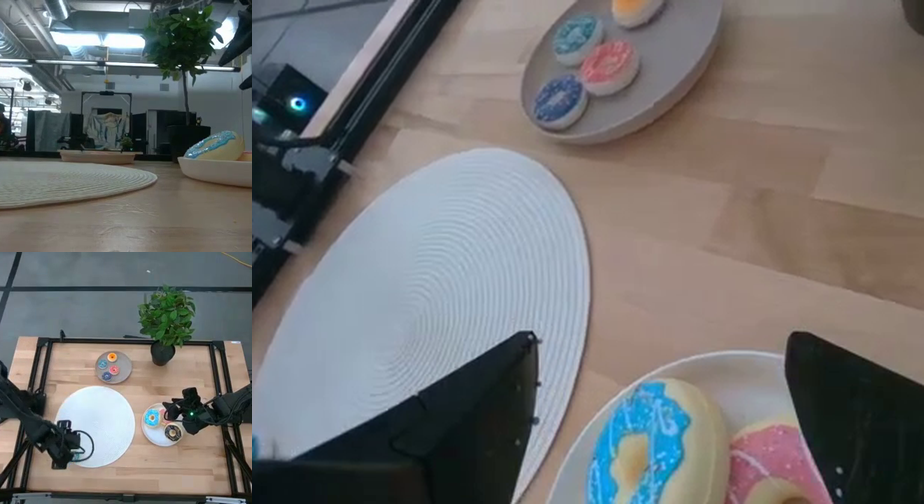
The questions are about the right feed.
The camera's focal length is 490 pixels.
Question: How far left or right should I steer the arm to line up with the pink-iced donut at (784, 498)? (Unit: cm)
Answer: Right: 5.4 centimeters

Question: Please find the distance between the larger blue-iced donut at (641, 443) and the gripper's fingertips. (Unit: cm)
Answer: 12.3 centimeters

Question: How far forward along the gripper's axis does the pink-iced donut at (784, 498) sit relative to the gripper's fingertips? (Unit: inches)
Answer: 2.4 inches

